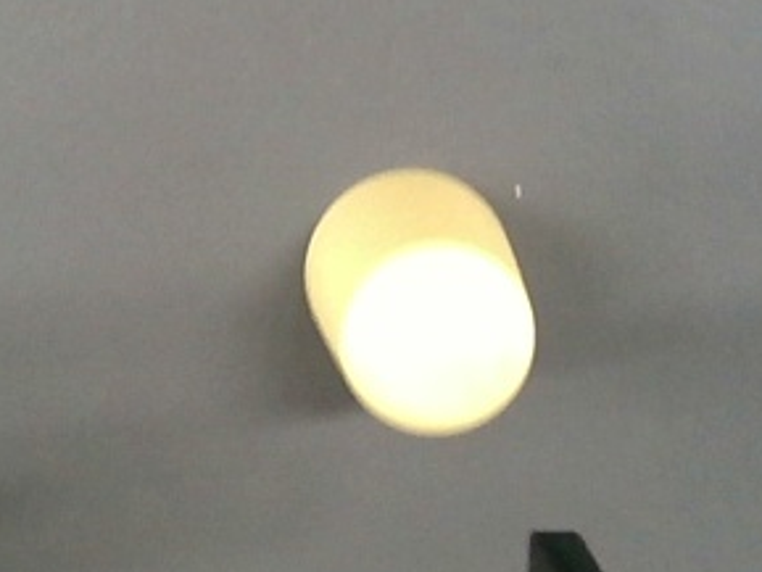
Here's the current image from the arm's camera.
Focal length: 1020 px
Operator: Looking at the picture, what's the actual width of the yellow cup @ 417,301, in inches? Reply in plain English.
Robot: A grasp on the yellow cup @ 417,301 requires a jaw opening of about 2.4 inches.
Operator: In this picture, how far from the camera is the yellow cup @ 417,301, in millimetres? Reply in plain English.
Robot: From the lens, the yellow cup @ 417,301 is about 292 millimetres away.
